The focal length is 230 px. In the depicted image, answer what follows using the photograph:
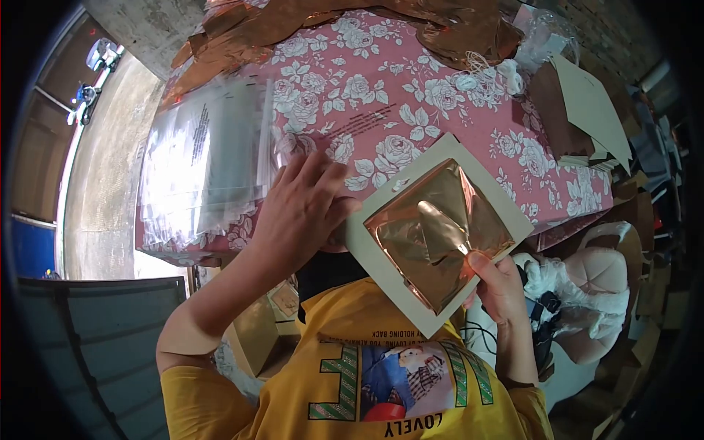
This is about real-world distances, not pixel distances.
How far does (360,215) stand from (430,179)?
9.2 cm

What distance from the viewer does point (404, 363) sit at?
183 mm

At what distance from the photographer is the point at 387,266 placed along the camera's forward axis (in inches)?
9.15

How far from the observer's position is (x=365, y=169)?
0.27 meters

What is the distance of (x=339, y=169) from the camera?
0.22 meters

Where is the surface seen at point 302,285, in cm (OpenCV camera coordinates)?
(-13.7, 18.8, 54.7)

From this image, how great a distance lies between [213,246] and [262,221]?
0.13 metres

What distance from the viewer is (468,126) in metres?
0.27

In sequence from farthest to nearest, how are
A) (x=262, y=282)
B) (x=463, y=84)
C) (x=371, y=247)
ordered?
1. (x=463, y=84)
2. (x=371, y=247)
3. (x=262, y=282)

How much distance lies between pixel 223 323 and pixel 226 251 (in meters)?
0.11

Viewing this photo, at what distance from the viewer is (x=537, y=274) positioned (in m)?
0.49

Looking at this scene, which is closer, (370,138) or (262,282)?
(262,282)

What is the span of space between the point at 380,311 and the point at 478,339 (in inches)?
18.90

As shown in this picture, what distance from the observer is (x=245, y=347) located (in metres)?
0.71

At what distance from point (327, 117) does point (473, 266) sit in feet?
0.87

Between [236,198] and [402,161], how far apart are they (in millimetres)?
221

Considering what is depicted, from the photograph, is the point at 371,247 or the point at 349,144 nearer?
the point at 371,247

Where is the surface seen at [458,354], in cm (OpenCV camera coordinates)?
(10.7, 14.9, 18.3)

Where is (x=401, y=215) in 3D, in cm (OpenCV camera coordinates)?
(5.1, 0.3, 24.7)

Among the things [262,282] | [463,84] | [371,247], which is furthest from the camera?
[463,84]

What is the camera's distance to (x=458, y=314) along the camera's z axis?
1.386 ft

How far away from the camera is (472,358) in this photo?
0.18 metres

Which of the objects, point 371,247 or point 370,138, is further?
point 370,138
